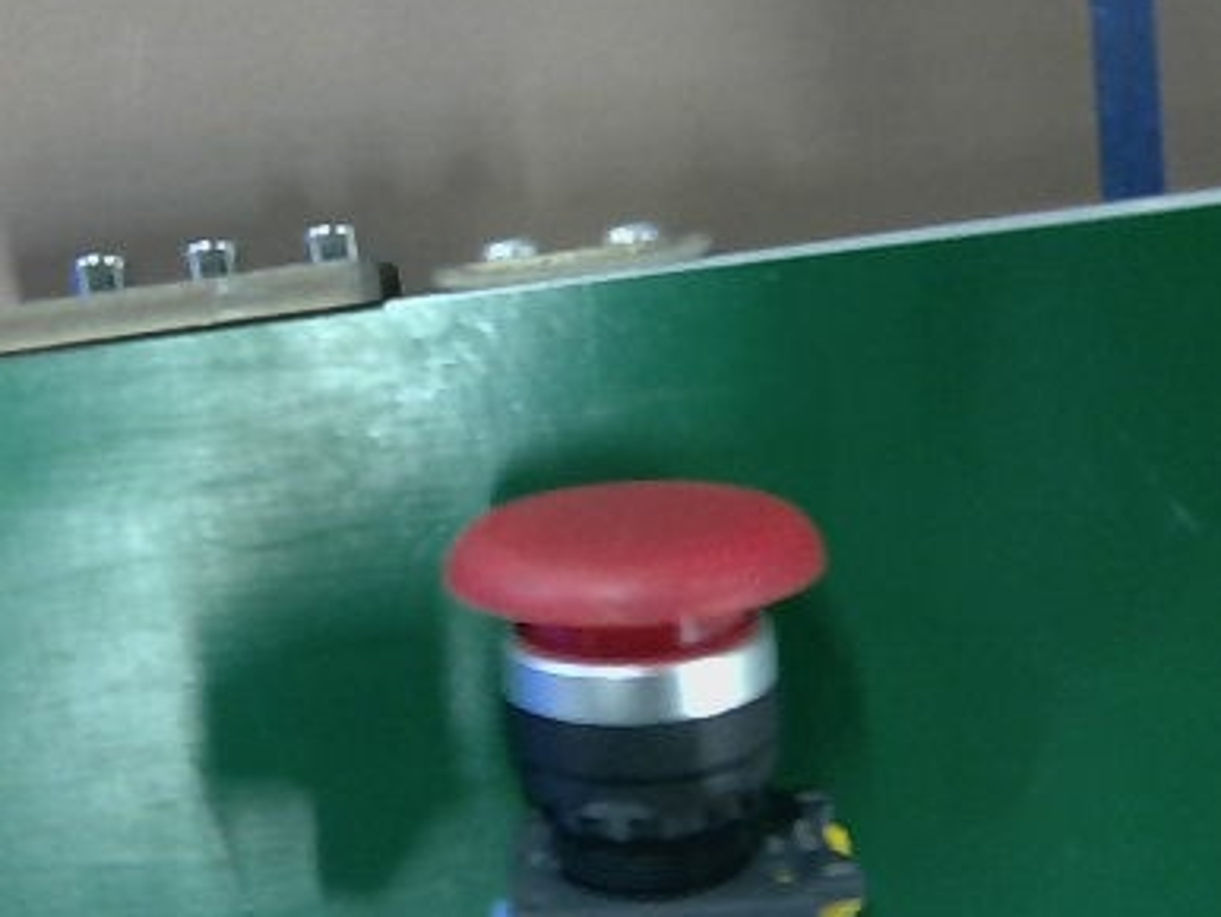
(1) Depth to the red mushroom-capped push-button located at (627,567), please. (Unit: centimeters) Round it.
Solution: 16 cm.
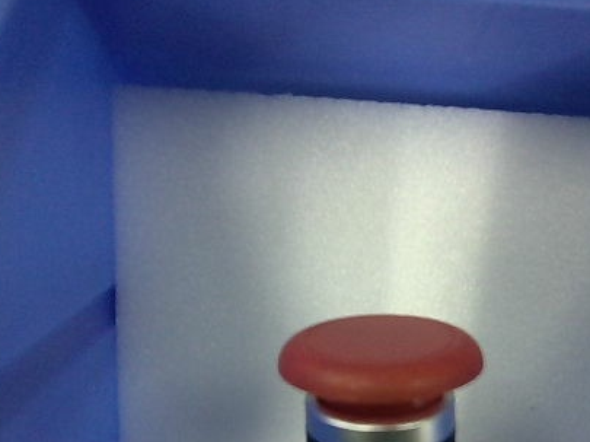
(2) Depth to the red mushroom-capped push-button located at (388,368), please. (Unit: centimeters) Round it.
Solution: 13 cm.
